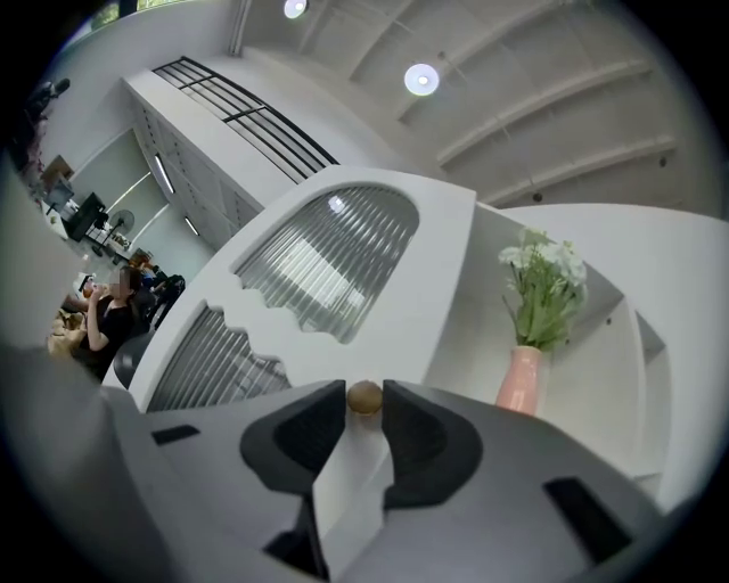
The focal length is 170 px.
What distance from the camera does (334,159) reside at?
6.852 ft

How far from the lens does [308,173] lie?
1.895 m

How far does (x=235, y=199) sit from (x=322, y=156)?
1422 millimetres

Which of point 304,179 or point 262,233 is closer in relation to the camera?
point 262,233

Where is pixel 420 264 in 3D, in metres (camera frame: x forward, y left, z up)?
(0.161, -0.054, 0.027)

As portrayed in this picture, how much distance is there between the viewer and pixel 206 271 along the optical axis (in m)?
0.184

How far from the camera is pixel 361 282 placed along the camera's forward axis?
0.521ft

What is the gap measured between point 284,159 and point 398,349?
8.432 feet

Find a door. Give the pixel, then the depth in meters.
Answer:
[330,261], 0.177 meters

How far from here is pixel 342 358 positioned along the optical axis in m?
0.121

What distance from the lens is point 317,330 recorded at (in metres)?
0.136

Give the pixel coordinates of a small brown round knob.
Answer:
(365,396)

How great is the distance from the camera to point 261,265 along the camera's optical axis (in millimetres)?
183

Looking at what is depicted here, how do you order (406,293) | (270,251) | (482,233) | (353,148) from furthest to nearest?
(353,148) → (482,233) → (270,251) → (406,293)

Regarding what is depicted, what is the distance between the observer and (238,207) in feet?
7.227

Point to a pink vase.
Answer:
[521, 382]

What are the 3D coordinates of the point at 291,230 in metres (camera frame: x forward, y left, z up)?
(0.212, 0.100, 0.084)

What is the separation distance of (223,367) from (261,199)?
5.967 feet

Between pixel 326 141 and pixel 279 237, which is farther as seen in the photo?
pixel 326 141

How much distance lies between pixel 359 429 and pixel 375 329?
0.235ft
